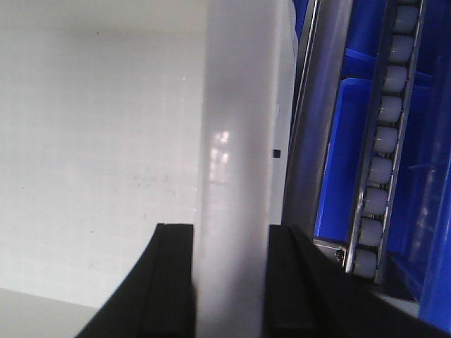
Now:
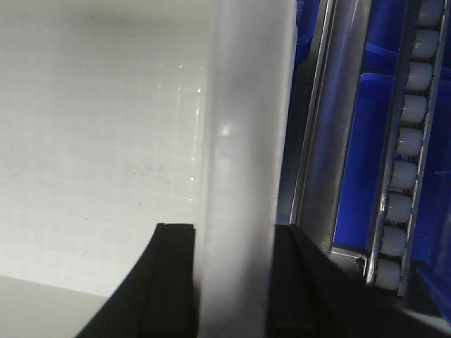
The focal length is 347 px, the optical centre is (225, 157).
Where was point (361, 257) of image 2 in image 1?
[341, 248]
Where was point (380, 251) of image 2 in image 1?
[358, 242]
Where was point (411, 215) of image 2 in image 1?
[386, 207]
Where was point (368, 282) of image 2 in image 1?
[347, 271]
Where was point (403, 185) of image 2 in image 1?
[380, 180]
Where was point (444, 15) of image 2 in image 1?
[419, 23]
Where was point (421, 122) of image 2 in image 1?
[397, 121]
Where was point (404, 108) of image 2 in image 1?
[381, 109]
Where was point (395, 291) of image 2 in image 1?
[372, 278]
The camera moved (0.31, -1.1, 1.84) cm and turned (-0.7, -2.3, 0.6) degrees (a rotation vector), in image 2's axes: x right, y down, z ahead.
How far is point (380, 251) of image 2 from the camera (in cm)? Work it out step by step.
Match in image 1: (358, 242)
Lens distortion: small
Without the rotation = (358, 242) rotated by (0.7, 2.3, -0.6) degrees = (375, 237)
Shift in y = 237 - 251 = -14 px
Pixels from centre = 237 - 157 = 80 px
Depth = (focal length * move down - pixels from centre * move ahead) / shift = (347 * (-1.1) - 80 * 1.84) / (-14) = (-381.7 - 147.2) / (-14) = -528.9 / (-14) = 37.8 cm
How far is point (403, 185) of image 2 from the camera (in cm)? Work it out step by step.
Match in image 1: (380, 180)
Lens distortion: small
Without the rotation = (380, 180) rotated by (0.7, 2.3, -0.6) degrees = (397, 174)
Shift in y = 174 - 185 = -11 px
Pixels from centre = 174 - 157 = 17 px
Depth = (focal length * move down - pixels from centre * move ahead) / shift = (347 * (-1.1) - 17 * 1.84) / (-11) = (-381.7 - 31.28) / (-11) = -412.98 / (-11) = 37.5 cm
